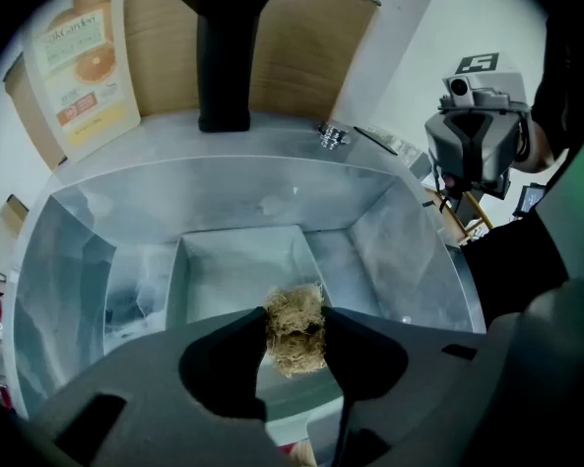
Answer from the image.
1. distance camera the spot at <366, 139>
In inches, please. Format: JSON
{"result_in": 7.5}
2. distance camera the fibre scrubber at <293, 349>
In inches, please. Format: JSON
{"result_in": 2.9}
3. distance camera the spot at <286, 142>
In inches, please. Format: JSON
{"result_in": 4.9}
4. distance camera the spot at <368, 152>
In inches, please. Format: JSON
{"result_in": 6.4}
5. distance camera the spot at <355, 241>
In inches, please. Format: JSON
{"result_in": 9.6}
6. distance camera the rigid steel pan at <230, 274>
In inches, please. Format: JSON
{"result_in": 7.0}
